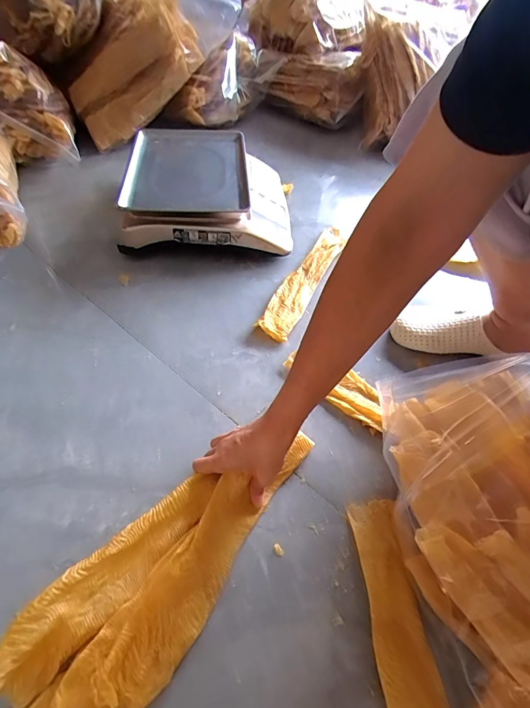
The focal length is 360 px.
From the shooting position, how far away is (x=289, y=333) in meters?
0.619

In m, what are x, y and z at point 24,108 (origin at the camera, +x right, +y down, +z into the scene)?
(-0.567, -0.579, 0.854)

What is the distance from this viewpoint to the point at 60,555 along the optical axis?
0.412 m

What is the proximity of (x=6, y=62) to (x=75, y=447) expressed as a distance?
0.926m

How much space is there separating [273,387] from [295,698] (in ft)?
1.156

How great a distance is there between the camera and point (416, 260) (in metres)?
0.298

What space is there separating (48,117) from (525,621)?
1231mm

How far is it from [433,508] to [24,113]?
1152 millimetres

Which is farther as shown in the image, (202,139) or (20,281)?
(202,139)

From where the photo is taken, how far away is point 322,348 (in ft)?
1.170

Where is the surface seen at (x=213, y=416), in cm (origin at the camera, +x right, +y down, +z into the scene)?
(-7.5, 9.2, 52.8)

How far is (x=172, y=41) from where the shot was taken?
0.889 metres

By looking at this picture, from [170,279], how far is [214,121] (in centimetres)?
63.4

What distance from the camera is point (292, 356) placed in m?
0.585

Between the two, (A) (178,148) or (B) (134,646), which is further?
(A) (178,148)

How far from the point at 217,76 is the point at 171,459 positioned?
3.425ft

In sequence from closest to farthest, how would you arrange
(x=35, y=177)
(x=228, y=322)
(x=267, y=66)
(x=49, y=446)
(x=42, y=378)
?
(x=49, y=446)
(x=42, y=378)
(x=228, y=322)
(x=35, y=177)
(x=267, y=66)

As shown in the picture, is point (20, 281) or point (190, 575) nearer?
point (190, 575)

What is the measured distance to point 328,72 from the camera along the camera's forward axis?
1.069 meters

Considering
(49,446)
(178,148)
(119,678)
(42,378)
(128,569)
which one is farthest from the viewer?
(178,148)

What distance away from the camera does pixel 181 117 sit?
40.00 inches

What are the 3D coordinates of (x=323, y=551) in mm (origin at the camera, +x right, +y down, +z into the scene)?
(70, 236, 433)

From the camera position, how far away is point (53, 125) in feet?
2.791
